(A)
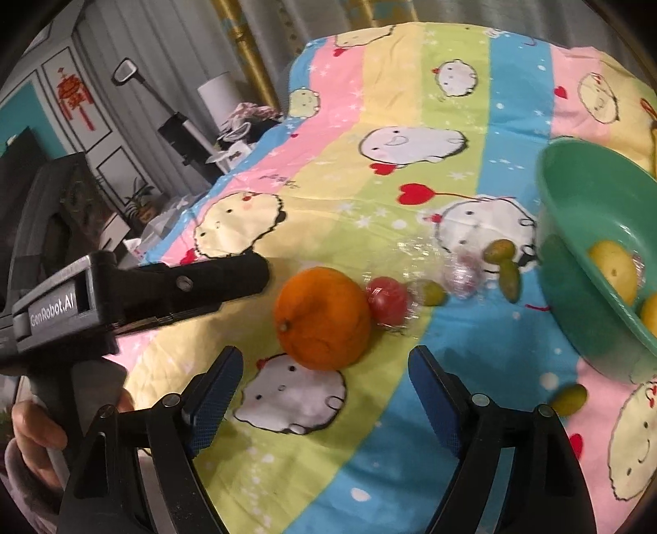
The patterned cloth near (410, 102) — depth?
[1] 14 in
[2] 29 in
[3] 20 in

[1] 14 in

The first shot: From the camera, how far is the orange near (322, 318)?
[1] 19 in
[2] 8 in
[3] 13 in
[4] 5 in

[4] 5 in

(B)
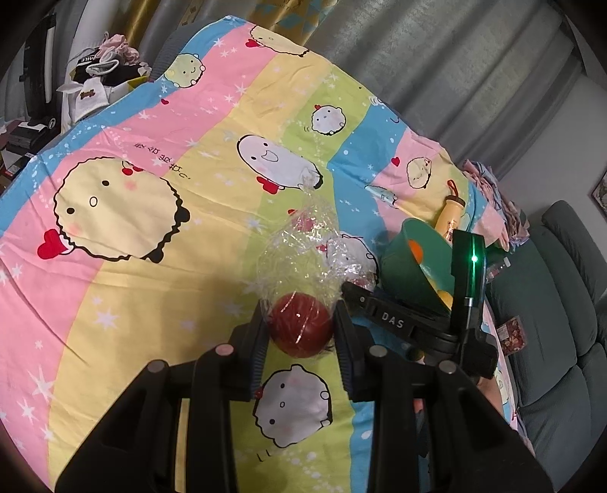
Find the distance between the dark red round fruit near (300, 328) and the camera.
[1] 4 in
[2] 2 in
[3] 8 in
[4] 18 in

[1] 4 in

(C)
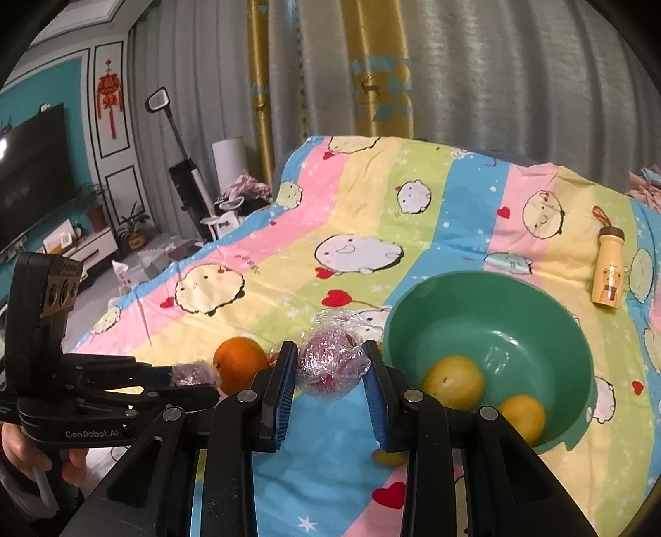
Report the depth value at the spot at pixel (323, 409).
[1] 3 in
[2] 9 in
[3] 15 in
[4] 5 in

[2] 9 in

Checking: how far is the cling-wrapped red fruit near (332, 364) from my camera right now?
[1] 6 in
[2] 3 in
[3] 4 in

[3] 4 in

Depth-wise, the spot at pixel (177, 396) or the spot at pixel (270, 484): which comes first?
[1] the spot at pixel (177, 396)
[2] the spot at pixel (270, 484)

[1] the spot at pixel (177, 396)

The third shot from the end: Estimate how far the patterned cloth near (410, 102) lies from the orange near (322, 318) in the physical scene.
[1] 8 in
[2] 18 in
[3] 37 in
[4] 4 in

[2] 18 in

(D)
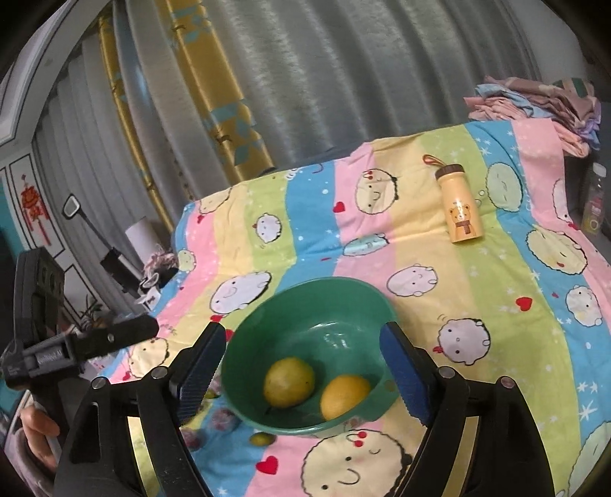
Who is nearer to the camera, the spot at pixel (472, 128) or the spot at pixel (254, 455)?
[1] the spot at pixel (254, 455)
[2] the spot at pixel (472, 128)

[1] the spot at pixel (254, 455)

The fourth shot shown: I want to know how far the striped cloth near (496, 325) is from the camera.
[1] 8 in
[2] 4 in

[1] 8 in

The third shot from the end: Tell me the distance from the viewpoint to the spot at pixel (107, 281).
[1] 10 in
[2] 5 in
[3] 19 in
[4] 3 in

[2] 5 in

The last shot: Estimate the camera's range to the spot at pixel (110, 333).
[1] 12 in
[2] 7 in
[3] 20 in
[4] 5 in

[4] 5 in

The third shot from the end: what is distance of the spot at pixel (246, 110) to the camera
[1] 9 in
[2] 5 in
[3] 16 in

[3] 16 in

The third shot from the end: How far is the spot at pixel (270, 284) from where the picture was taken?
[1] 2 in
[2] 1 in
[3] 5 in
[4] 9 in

[3] 5 in

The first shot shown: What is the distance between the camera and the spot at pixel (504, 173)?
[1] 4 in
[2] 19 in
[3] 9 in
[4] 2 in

[3] 9 in

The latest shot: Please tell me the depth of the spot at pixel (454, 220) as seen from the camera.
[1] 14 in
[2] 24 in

[1] 14 in

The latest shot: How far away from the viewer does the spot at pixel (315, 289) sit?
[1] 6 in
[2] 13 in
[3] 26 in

[2] 13 in

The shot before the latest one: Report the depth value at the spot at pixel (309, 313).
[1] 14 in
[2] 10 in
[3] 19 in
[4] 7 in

[1] 14 in

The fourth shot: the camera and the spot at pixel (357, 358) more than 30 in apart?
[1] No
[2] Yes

[1] No

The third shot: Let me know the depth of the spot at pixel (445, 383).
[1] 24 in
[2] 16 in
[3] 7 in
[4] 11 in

[3] 7 in

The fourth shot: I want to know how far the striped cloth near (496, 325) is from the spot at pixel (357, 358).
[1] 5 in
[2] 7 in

[2] 7 in

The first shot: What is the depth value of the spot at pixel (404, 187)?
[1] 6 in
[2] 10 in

[2] 10 in

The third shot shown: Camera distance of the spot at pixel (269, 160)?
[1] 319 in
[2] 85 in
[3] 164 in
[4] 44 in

[4] 44 in

